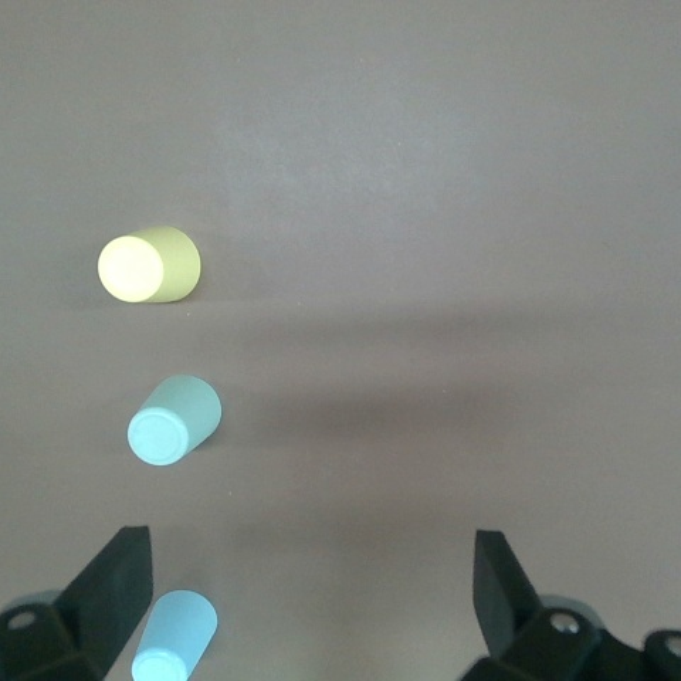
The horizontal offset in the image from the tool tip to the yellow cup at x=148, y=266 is 0.163 m left.
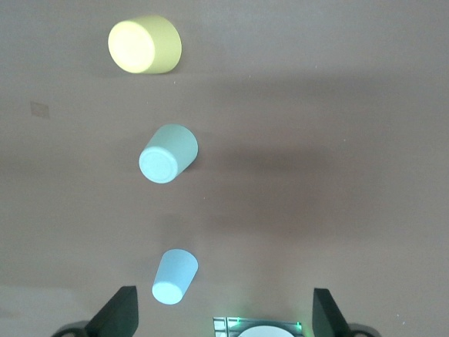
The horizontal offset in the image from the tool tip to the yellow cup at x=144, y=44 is 0.109 m left.
